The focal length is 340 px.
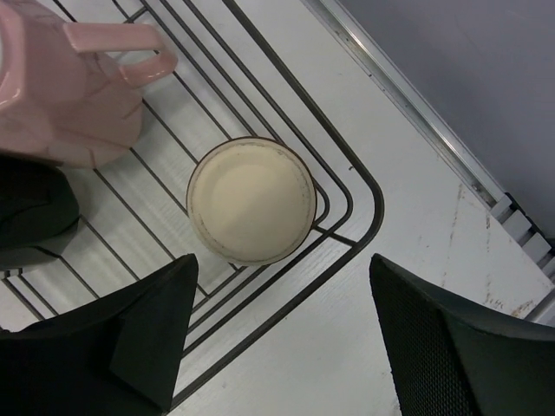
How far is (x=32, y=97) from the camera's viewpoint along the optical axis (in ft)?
0.468

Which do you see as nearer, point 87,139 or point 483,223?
point 87,139

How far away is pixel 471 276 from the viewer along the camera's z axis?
0.295 metres

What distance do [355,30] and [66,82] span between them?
23.7cm

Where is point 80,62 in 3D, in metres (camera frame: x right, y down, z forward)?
(-0.099, -0.073, 0.162)

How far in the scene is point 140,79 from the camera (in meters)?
0.222

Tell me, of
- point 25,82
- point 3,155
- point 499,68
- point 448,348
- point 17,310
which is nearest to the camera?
point 448,348

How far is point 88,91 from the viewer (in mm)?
171

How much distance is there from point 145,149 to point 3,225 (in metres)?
0.113

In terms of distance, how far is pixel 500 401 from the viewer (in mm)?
61

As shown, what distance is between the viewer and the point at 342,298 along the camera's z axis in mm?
287

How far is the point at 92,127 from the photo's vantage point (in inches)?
7.41

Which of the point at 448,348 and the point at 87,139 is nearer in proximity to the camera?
the point at 448,348

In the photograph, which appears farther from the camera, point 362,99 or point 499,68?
point 362,99

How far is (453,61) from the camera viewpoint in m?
0.264

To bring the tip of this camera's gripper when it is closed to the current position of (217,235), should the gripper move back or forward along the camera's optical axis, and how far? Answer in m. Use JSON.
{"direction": "forward", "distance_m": 0.020}

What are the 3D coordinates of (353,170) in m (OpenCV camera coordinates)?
(0.057, -0.036, 0.283)

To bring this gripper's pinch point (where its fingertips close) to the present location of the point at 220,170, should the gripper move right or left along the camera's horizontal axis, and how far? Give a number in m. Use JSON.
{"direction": "left", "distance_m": 0.030}

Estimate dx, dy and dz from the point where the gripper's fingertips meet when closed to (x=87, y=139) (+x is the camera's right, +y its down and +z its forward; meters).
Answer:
(-0.110, -0.060, 0.042)

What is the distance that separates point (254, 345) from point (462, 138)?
0.262 meters

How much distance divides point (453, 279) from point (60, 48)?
315mm

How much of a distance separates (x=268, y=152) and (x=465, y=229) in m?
0.211

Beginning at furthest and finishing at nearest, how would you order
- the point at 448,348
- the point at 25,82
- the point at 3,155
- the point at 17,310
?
the point at 17,310 > the point at 3,155 > the point at 25,82 > the point at 448,348

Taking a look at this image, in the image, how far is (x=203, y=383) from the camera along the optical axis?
0.280 metres

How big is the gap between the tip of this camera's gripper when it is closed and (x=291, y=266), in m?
0.136

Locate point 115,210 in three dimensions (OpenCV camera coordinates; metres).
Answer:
(-0.134, -0.003, 0.269)

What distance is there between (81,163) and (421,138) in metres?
0.259
